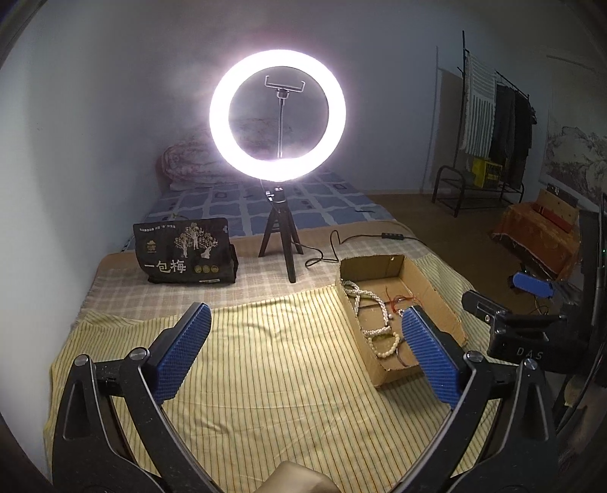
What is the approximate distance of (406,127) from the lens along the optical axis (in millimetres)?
1791

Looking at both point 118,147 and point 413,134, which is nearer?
point 118,147

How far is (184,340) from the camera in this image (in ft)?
0.274

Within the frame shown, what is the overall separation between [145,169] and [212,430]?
1.049 metres

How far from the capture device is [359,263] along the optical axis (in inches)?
19.25

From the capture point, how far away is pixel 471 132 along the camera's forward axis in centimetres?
148.0

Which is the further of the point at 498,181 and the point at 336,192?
the point at 498,181

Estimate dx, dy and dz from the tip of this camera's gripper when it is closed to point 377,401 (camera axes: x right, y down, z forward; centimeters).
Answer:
(10.9, 20.4, 14.1)

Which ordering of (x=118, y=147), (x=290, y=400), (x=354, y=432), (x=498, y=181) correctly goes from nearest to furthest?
(x=354, y=432), (x=290, y=400), (x=118, y=147), (x=498, y=181)

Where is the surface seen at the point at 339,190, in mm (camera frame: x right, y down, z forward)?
(174, -240, 1127)

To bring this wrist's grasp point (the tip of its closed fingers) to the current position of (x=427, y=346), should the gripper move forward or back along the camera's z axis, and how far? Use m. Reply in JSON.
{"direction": "back", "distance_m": 0.047}

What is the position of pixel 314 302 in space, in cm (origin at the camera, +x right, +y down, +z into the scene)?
(2.1, 12.6, 45.6)

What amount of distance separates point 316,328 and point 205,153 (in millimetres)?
1021

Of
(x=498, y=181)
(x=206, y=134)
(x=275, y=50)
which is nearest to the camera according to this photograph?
(x=275, y=50)

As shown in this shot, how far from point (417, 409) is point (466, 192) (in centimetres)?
253.8

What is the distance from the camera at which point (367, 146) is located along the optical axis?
1.819 meters

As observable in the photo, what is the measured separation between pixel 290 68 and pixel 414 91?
1.914 metres

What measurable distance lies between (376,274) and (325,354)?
23.0 centimetres

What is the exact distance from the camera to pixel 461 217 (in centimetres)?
171.9

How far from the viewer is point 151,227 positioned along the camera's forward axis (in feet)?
1.433

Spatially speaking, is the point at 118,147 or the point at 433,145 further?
the point at 433,145

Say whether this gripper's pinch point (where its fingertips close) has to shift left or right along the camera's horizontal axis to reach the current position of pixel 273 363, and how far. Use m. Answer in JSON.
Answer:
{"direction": "left", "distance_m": 0.048}

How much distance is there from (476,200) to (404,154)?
105.9 centimetres

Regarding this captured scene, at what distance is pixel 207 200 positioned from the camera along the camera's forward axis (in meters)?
0.978

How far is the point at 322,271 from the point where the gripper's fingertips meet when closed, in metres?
0.423

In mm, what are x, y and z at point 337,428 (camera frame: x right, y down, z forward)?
(46, 258, 239)

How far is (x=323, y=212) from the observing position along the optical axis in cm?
87.9
